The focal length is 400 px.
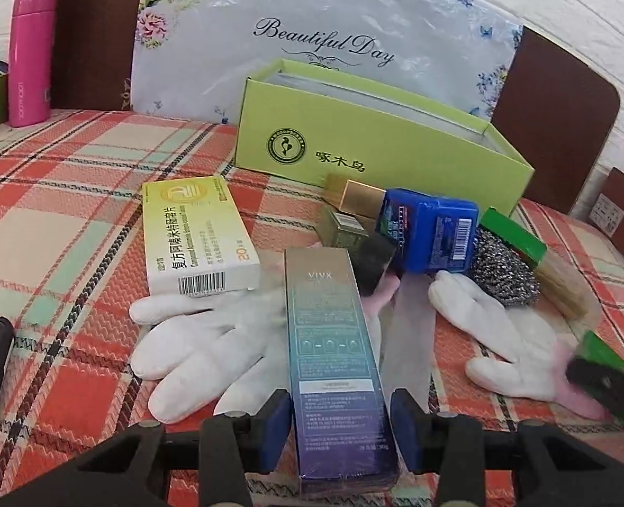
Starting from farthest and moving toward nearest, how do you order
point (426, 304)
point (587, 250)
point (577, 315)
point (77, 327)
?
point (587, 250) > point (577, 315) > point (426, 304) > point (77, 327)

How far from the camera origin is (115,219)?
0.882ft

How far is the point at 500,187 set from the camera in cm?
34.5

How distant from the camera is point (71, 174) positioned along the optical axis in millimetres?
307

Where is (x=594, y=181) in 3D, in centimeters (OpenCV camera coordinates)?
(47.4, -14.0, 53.9)

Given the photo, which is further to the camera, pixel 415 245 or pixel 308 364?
pixel 415 245

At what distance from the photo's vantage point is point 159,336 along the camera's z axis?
0.584 feet

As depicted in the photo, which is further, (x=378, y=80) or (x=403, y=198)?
(x=378, y=80)

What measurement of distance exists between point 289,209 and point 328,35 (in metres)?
0.256

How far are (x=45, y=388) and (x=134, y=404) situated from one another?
0.048 metres

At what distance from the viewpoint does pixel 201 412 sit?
0.161 m

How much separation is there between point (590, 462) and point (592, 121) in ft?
1.976

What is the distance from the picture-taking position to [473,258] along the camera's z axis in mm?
284

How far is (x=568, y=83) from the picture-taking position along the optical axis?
0.442 m

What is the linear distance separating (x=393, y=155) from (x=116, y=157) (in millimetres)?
264

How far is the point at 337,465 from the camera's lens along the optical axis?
4.35 inches

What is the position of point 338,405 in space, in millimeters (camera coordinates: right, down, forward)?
(9, 52, 128)

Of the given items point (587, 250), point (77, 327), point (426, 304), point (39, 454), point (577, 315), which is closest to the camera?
point (39, 454)

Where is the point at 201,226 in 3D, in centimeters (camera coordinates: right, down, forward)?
(-7.1, -1.8, 24.6)

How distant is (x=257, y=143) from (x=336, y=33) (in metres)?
0.202

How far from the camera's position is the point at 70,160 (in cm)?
32.6

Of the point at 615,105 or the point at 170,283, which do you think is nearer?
the point at 170,283

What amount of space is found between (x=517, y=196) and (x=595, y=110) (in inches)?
11.87
